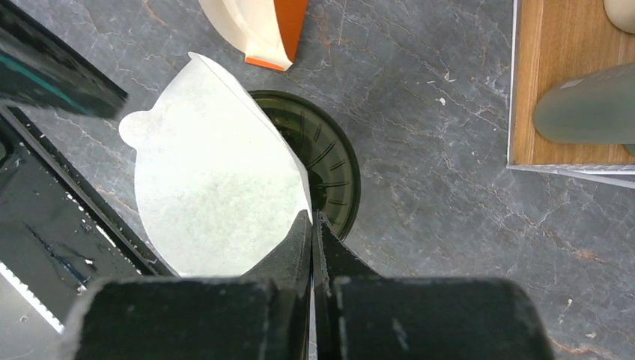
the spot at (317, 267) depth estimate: 9 centimeters
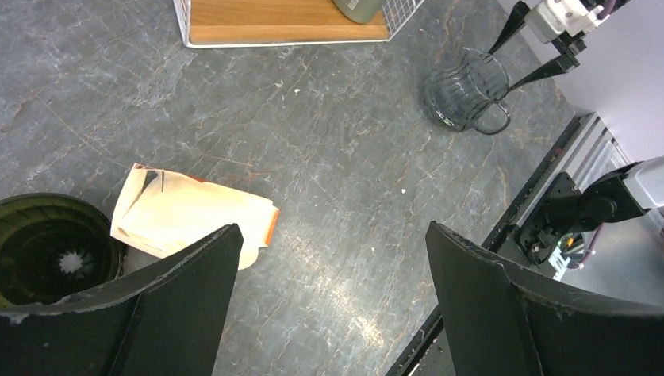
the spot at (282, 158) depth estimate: 43 centimeters
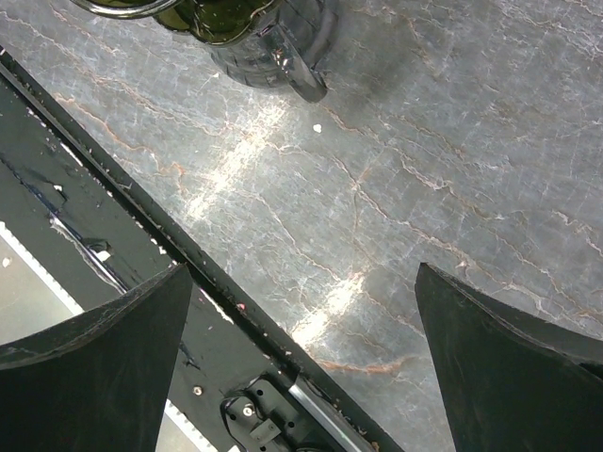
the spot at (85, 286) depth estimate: 41 centimeters
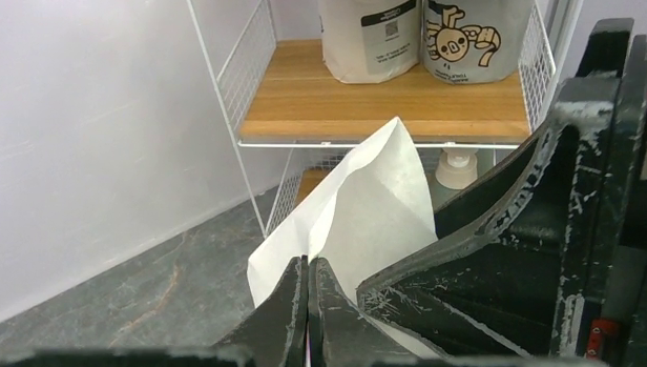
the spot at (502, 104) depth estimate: 46 centimeters
